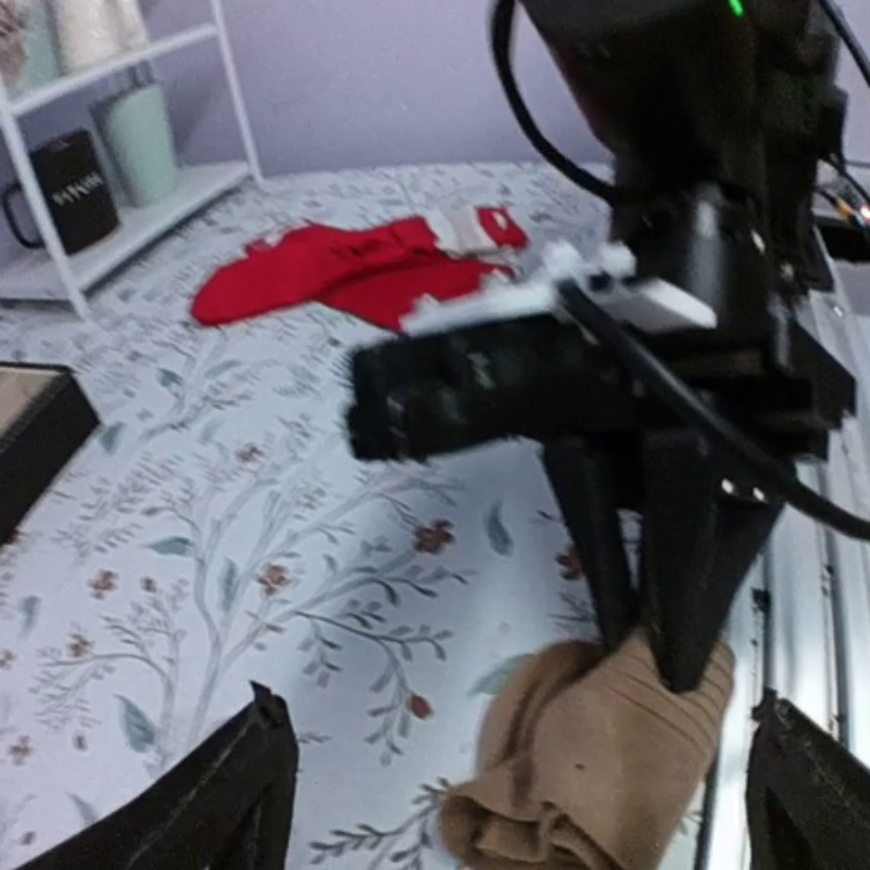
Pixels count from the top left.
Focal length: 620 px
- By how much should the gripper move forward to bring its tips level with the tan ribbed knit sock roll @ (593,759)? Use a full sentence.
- Along the gripper's pointing direction, the tan ribbed knit sock roll @ (593,759) lies ahead of the fingertips by 2.6 centimeters.
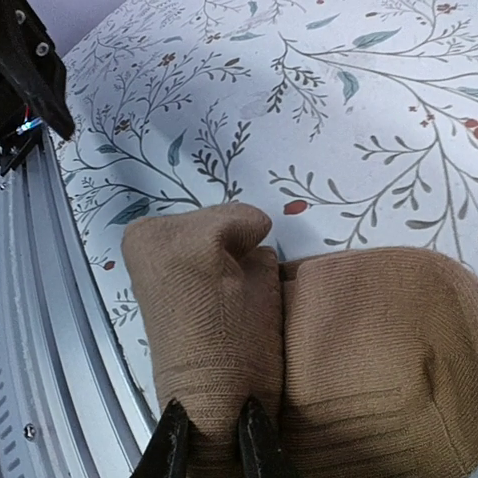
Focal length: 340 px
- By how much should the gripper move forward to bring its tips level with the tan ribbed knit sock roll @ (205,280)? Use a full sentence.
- Along the gripper's pointing direction, the tan ribbed knit sock roll @ (205,280) lies ahead of the fingertips by 1.6 centimeters.
